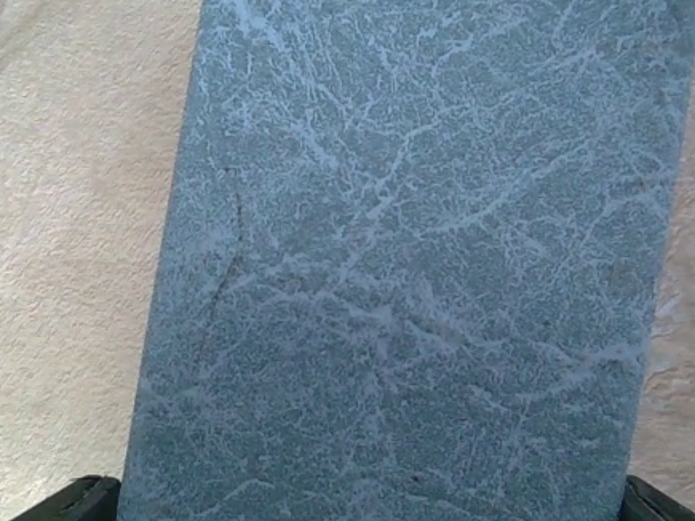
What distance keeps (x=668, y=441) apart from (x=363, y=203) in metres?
0.076

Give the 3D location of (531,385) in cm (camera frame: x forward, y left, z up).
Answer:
(7.8, -2.3, -1.6)

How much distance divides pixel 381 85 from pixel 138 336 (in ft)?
0.215

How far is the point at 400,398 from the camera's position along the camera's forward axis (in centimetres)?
7.8

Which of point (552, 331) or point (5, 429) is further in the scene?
point (5, 429)

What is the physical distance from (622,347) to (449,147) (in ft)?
0.109

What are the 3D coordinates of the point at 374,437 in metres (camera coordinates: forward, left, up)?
(0.078, -0.003, -0.022)

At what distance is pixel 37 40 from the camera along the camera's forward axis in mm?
118

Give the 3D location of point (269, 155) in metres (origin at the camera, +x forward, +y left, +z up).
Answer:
(0.080, 0.010, 0.013)

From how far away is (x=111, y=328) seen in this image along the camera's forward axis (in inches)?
4.52

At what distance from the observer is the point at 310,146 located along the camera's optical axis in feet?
0.262

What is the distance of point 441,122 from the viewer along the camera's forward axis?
80 millimetres

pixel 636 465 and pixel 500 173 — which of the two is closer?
pixel 500 173

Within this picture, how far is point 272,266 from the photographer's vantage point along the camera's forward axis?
0.079m

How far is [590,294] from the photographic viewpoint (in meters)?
0.078

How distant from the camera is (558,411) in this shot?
0.078 meters

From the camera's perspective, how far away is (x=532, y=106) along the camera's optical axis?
0.079 metres

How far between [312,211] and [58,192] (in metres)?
0.062

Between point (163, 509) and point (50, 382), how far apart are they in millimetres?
48

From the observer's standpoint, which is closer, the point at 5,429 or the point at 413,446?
the point at 413,446

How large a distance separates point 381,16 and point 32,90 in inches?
2.87
